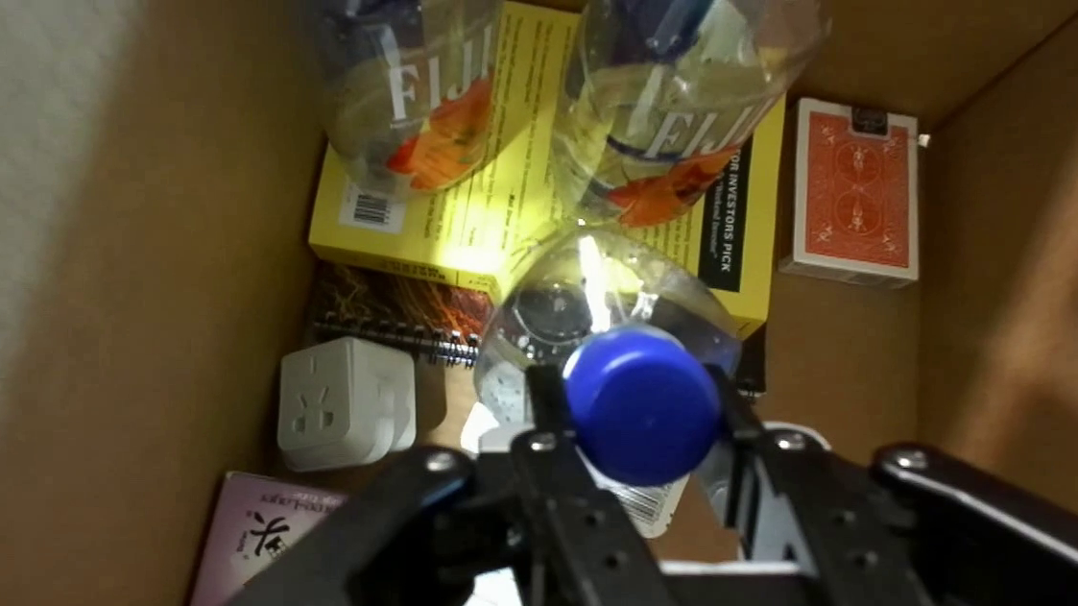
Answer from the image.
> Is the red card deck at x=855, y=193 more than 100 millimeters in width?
No.
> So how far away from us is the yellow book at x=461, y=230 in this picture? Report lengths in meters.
The depth is 0.309 meters.
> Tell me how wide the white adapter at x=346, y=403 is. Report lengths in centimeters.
Close to 5.6 centimeters.
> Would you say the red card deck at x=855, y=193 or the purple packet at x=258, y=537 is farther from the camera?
The red card deck, it's more distant.
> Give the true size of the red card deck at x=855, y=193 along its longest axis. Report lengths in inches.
Around 3.7 inches long.
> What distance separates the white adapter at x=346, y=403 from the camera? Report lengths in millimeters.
Approximately 272 millimeters.
